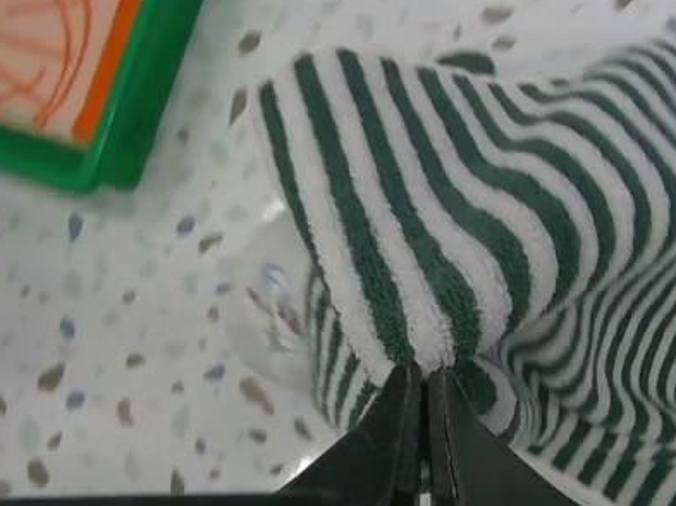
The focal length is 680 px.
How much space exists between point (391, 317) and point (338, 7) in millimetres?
375

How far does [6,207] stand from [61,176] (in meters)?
0.116

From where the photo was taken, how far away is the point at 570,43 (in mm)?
418

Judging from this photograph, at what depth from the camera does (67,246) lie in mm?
517

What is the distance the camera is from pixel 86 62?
0.505 meters

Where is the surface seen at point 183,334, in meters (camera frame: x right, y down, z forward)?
(-0.104, 0.056, 0.475)

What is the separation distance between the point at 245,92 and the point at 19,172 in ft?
0.504

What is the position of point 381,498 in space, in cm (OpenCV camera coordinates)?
(0.5, 2.8, 7.6)

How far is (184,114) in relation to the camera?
50.3 centimetres

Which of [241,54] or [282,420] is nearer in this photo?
[282,420]

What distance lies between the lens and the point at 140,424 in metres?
0.475

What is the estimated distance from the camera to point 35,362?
51.1 cm

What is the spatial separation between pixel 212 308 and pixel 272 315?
0.150ft

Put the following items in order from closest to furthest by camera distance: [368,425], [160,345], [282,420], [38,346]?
[368,425]
[282,420]
[160,345]
[38,346]

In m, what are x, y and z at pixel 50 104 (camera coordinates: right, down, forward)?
(-0.198, -0.103, 0.511)

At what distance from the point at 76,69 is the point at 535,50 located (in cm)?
31.6

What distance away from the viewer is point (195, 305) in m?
0.476

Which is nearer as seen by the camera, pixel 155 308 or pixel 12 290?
pixel 155 308

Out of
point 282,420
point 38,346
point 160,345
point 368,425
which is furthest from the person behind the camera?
point 38,346

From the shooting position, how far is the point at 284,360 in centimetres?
44.5

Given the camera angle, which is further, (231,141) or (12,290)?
(12,290)

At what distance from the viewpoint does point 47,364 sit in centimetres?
50.7

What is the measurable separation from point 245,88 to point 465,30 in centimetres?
15.6
